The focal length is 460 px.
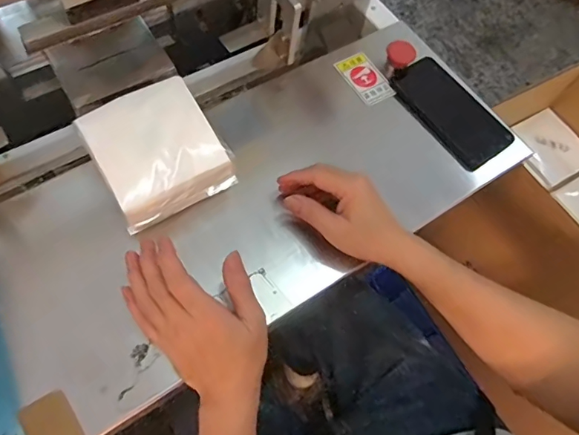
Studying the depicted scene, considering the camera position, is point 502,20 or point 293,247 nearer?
point 293,247

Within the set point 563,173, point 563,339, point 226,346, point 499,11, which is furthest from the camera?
point 499,11

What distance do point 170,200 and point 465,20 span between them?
5.417 feet

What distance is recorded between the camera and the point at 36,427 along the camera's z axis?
402 millimetres

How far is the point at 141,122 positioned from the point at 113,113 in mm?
29

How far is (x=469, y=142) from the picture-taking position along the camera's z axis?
1.869 ft

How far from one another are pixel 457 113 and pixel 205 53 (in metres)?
0.364

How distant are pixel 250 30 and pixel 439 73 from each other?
0.259m

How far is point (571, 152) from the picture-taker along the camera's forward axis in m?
0.794

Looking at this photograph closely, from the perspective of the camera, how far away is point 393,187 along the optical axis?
0.971m

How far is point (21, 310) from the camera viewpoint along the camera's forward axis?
0.530 metres

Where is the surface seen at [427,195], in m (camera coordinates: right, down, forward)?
(0.281, -0.049, 0.946)

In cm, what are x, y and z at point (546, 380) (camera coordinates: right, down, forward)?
(23.1, 14.4, 44.3)

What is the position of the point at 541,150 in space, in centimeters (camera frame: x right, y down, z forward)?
(42.6, -11.7, 78.6)

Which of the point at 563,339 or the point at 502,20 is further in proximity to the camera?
the point at 502,20

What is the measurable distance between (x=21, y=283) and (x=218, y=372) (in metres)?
0.294

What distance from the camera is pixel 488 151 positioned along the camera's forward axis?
56.3cm

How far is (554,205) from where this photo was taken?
59.6 cm

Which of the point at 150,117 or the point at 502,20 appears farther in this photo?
the point at 502,20

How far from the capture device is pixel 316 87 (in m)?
0.778

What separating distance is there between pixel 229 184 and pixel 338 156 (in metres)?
0.528

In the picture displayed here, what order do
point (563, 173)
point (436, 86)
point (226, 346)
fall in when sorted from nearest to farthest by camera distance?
point (226, 346)
point (436, 86)
point (563, 173)

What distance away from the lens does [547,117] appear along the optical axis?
0.809 meters
